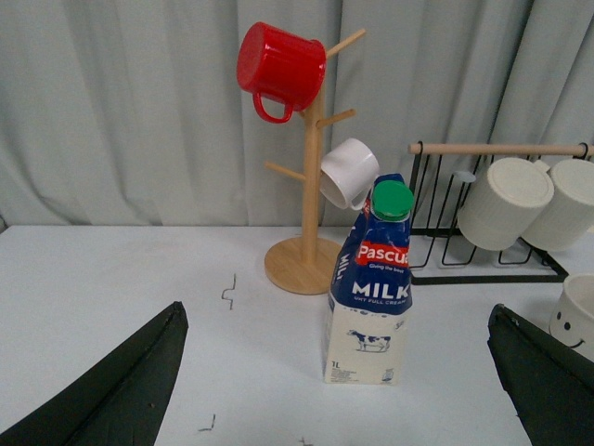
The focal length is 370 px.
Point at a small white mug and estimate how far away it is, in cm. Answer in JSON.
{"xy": [512, 192], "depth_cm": 41.6}
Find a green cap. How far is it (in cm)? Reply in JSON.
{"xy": [393, 199], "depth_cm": 27.5}
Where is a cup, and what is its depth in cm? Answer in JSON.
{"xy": [281, 65], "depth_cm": 34.7}
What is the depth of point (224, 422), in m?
0.339
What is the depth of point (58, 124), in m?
0.492
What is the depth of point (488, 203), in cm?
43.3
